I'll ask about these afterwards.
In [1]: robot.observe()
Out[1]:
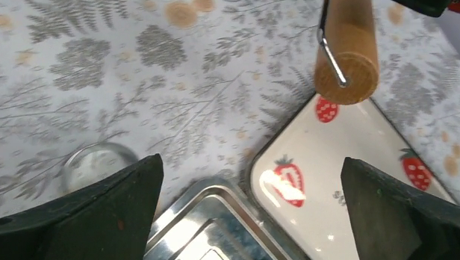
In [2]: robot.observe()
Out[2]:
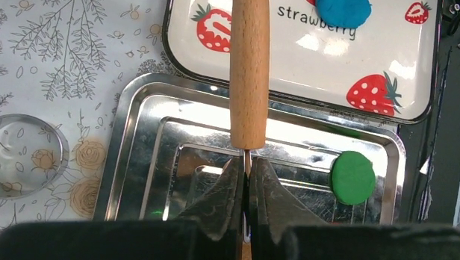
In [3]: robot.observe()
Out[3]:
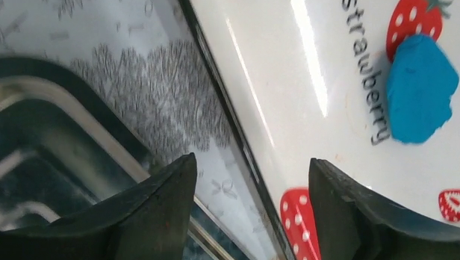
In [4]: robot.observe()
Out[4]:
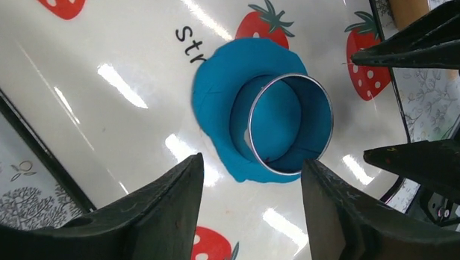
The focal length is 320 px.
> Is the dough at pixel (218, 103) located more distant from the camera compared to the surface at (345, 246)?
Yes.
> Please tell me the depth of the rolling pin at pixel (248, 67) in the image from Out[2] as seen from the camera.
Approximately 140mm.
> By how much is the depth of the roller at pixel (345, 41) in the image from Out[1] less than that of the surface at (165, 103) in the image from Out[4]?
57mm.
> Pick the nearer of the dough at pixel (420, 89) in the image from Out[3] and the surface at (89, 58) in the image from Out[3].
The surface at (89, 58) in the image from Out[3].
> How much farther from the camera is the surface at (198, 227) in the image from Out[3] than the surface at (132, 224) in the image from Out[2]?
177mm.
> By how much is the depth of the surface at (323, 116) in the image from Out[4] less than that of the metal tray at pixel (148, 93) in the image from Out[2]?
101mm.
